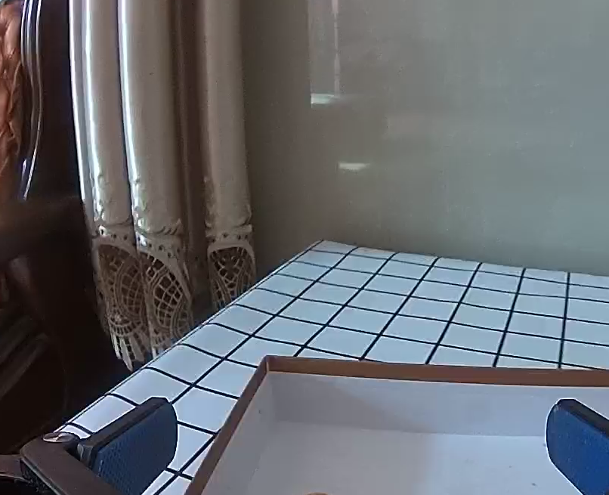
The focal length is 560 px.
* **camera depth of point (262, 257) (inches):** 29.0
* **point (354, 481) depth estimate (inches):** 11.0
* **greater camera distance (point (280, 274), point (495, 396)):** point (280, 274)
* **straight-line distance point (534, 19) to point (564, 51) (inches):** 1.8
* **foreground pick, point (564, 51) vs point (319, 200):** point (564, 51)
